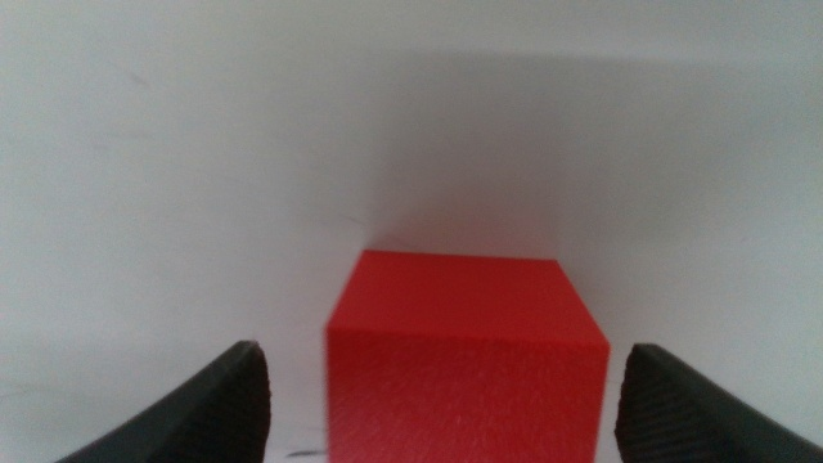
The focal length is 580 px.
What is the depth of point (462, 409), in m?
0.103
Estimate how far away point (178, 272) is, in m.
0.156
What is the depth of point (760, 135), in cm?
13.6
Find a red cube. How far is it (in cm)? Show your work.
Pixel: (467, 345)
Endpoints: (327, 356), (607, 356)
Apparent size = 607 - 327 = 280 px
Actual size ≈ 4.9 cm
Depth = focal length * actual size / apparent size = 580 * 4.9 / 280 = 10.2 cm
